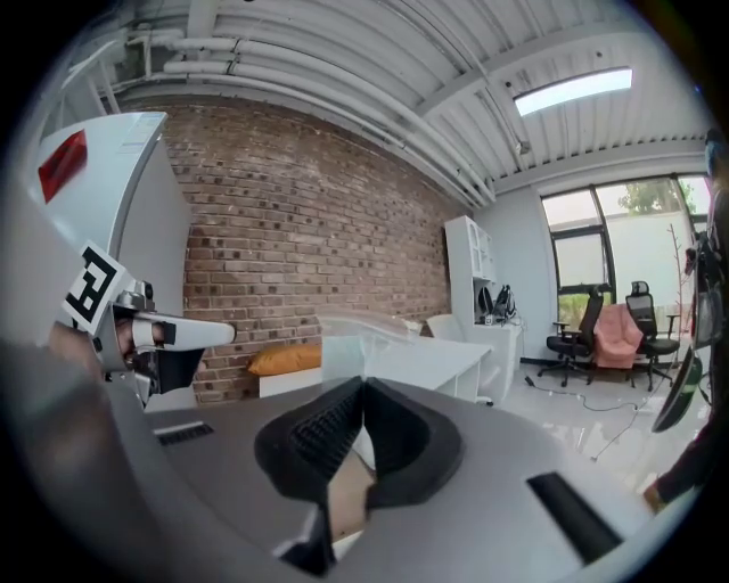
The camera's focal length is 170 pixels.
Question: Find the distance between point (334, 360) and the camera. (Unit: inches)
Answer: about 4.4 in

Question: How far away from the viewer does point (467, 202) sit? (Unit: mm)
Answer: about 2376 mm

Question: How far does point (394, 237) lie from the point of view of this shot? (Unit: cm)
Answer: about 136.0 cm

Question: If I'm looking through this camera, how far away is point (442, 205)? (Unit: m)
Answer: about 1.901 m

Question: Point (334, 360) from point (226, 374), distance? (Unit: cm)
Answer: about 93.3 cm

